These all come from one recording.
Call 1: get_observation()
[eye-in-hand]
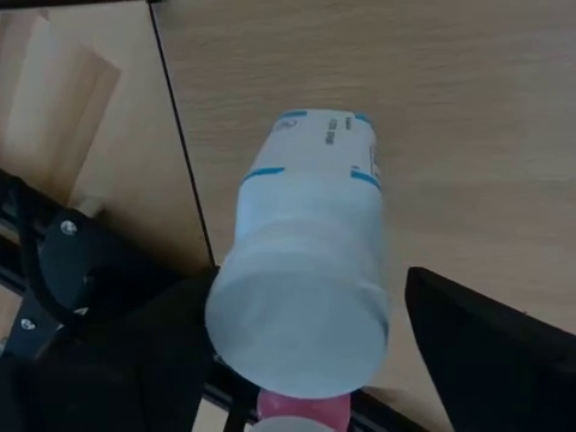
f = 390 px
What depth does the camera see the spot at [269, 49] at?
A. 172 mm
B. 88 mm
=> A
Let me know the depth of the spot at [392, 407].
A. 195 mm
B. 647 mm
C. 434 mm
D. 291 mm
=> D
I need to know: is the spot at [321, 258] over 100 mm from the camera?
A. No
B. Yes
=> A
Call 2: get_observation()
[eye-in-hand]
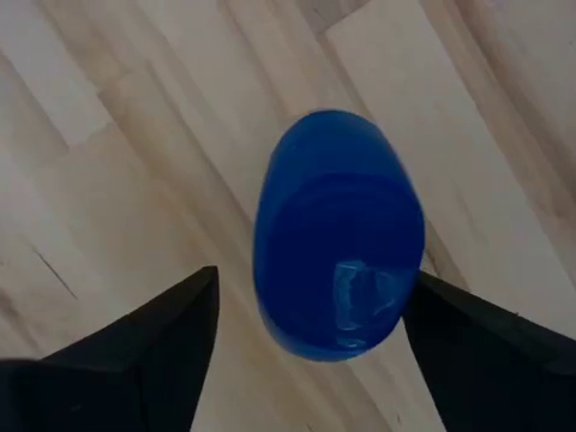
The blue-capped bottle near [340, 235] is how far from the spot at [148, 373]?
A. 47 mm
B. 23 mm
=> A
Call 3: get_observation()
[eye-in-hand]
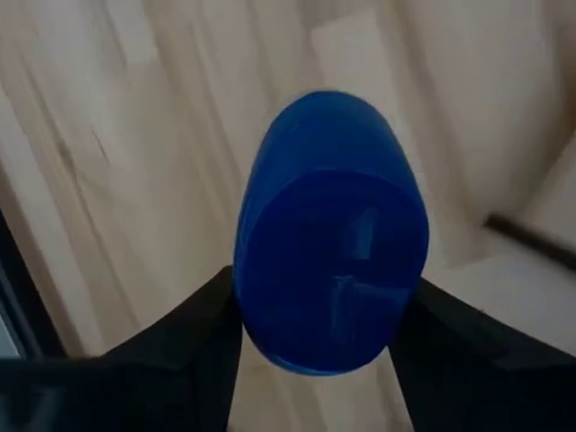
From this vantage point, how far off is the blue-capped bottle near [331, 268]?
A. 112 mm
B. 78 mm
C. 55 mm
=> B
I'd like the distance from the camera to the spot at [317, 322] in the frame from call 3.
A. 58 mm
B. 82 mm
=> B
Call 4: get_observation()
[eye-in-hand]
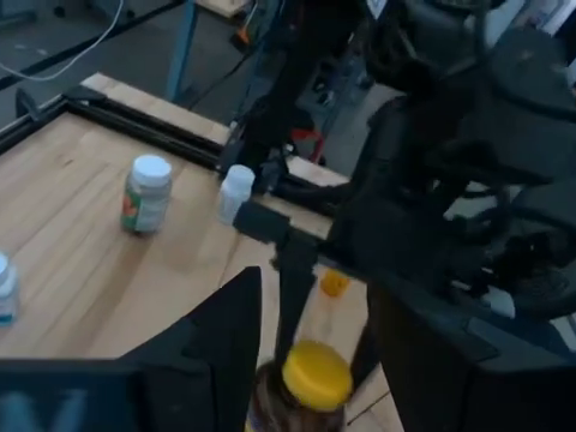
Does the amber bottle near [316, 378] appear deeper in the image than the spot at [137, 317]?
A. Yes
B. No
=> B
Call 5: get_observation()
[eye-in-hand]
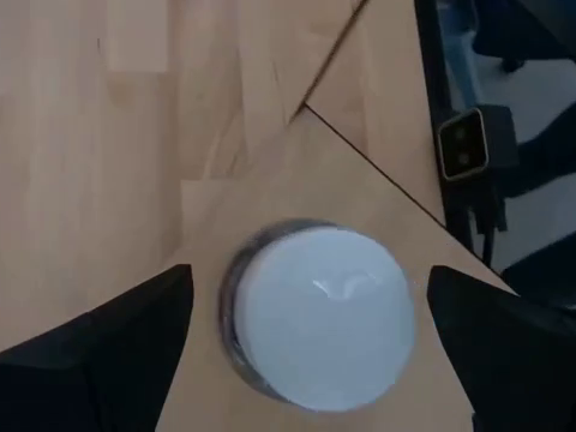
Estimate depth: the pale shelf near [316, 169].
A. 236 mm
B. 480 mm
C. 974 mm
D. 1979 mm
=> A
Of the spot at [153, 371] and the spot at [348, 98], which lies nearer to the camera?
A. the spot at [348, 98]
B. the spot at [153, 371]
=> B
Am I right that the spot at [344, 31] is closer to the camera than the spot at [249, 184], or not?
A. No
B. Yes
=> A
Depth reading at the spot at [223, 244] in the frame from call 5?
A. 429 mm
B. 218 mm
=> B
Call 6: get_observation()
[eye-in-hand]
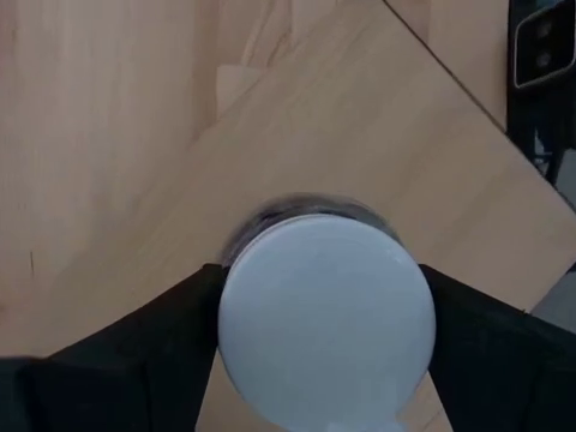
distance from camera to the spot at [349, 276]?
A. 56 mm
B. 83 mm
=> B
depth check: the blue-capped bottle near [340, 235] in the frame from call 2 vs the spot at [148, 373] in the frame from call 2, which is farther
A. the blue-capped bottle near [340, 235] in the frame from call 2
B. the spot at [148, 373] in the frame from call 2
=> A
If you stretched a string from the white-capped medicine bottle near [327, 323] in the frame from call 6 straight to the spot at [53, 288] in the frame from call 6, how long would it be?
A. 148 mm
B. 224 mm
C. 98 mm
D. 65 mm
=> A
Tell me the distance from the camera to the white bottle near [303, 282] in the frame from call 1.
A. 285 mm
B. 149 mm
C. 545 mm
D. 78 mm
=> D
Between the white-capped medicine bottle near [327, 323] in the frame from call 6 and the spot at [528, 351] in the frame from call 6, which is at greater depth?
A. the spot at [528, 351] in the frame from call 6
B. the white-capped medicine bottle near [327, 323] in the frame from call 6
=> B
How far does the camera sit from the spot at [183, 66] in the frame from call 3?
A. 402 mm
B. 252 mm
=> B
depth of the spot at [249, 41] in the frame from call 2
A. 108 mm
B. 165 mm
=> B
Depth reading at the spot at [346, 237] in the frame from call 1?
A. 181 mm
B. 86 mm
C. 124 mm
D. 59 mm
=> B
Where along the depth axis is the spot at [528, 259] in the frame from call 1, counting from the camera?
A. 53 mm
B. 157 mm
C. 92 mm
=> B
